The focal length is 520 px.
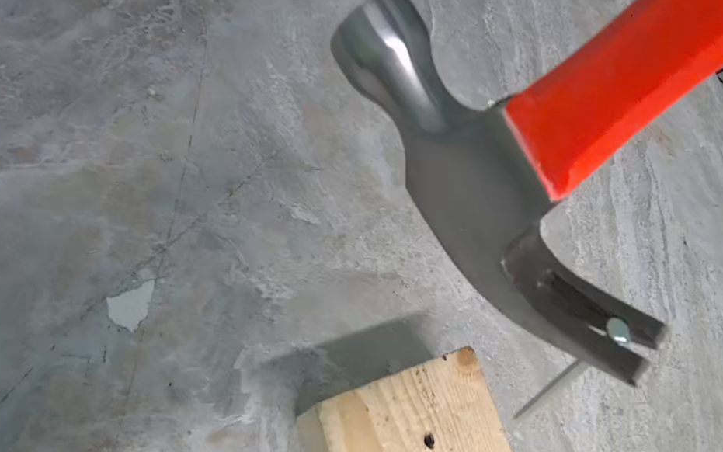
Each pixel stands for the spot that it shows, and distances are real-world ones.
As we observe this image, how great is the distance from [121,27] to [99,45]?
1.4 centimetres

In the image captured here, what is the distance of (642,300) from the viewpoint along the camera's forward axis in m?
0.332

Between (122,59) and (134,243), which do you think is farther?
(122,59)

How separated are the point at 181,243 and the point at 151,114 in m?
0.062

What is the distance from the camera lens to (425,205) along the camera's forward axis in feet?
0.467

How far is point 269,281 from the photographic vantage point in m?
0.263

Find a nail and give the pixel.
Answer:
[558, 382]

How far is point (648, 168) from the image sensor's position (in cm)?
38.7

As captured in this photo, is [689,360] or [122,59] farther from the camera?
[689,360]

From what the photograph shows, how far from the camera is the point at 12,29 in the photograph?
278mm

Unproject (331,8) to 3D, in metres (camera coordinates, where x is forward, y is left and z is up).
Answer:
(0.341, 0.013, 0.120)

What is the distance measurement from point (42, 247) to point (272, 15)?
16.2 centimetres

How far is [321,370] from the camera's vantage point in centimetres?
25.2

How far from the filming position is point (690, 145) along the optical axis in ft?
1.381

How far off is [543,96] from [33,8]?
0.841 ft

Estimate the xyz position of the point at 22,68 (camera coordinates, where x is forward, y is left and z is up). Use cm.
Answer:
(27.2, 13.7, 6.0)

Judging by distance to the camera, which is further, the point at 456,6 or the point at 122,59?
the point at 456,6

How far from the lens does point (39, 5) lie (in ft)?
0.939
